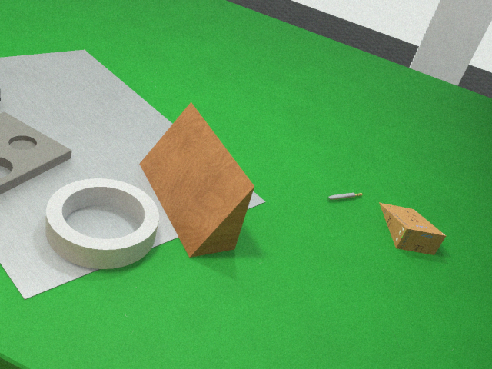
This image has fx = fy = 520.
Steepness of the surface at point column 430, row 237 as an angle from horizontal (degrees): 89
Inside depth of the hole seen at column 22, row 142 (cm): 0.6
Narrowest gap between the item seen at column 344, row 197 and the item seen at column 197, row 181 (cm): 15.7
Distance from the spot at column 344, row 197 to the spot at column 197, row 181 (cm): 20.7
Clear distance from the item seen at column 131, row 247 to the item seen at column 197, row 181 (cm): 1.9
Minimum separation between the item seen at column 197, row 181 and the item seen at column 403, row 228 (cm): 19.7
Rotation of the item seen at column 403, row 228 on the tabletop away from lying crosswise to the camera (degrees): 89
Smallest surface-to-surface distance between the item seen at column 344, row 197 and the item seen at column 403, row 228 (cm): 2.4
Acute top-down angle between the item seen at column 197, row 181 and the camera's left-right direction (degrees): 63
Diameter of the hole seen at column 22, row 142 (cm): 2.8
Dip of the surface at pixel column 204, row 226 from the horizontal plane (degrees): 58
